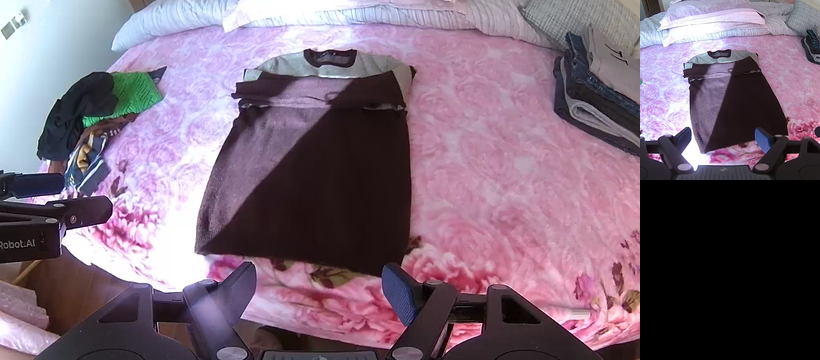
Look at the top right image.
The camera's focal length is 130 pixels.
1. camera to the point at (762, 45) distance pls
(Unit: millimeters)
888 mm
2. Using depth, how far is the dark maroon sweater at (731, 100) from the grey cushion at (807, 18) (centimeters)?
96.1 cm
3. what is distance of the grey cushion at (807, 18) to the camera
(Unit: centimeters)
85.3 cm
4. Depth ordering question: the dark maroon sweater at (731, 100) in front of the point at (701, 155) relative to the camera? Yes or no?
no
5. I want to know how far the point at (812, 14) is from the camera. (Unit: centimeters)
84.1 cm
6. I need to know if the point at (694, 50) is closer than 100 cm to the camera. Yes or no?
yes
